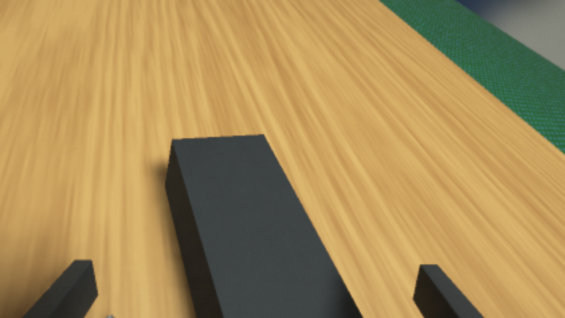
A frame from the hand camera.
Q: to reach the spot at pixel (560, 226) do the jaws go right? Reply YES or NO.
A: YES
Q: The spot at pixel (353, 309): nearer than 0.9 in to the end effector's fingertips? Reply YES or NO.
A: NO
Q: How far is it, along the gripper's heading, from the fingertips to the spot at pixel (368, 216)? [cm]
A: 10.5
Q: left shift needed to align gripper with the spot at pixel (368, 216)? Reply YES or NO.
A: NO
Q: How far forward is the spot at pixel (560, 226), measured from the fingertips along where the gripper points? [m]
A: 0.155
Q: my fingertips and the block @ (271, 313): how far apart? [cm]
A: 1.8
